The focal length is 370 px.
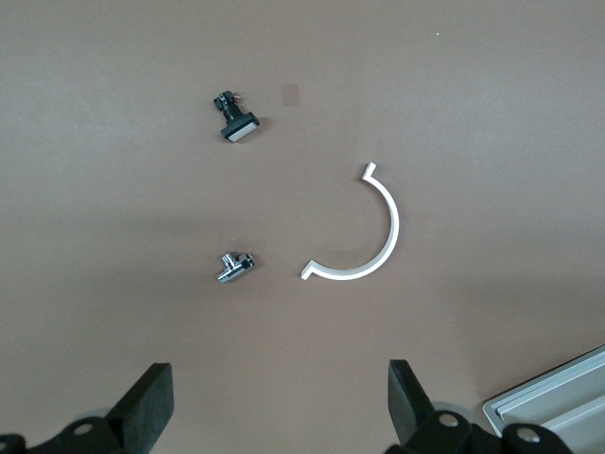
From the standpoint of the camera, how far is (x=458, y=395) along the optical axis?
0.591 metres

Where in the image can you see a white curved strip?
[393, 230]

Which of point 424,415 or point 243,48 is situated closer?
point 424,415

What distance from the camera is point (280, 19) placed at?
497 mm

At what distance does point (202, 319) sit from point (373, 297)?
0.272 m

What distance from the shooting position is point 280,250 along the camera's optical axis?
557 mm

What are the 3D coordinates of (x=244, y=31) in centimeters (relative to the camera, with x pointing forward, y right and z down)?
(50.2, -8.4, -27.5)

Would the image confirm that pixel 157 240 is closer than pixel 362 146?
No

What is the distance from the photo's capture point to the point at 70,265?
1.880 feet

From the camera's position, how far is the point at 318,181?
1.758 ft

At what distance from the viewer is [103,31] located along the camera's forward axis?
19.99 inches

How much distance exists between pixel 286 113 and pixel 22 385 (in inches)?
24.78

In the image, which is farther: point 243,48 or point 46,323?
point 46,323

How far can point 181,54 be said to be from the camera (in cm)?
51.0

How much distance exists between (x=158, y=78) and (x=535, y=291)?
2.104 feet

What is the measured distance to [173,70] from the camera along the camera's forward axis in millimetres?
514

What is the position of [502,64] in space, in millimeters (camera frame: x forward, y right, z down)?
(498, 270, -228)

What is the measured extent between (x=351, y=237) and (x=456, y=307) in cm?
19.8
